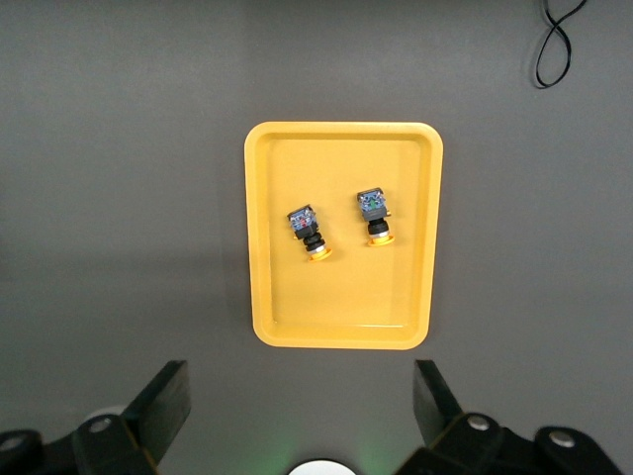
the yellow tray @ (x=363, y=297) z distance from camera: 593 millimetres.
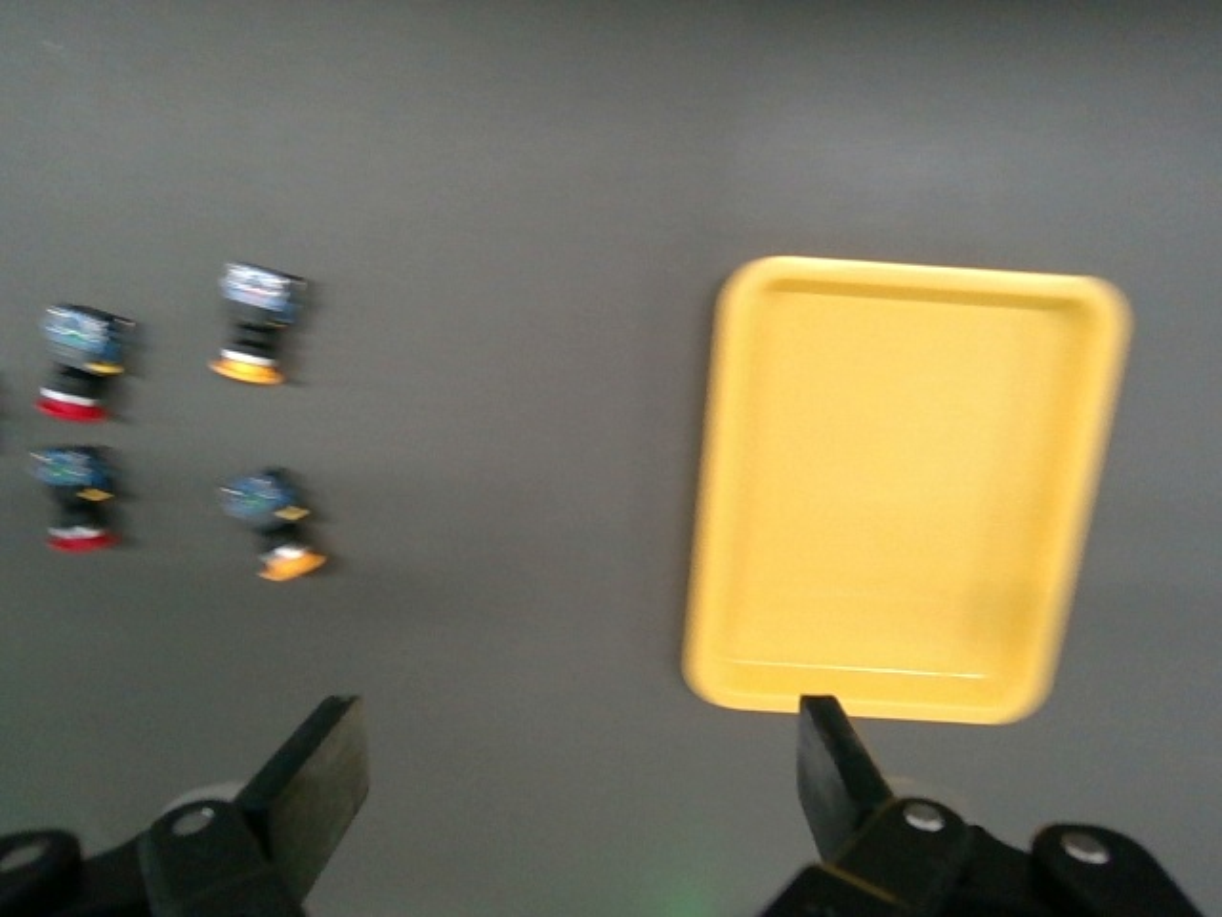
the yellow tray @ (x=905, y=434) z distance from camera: 529 millimetres.
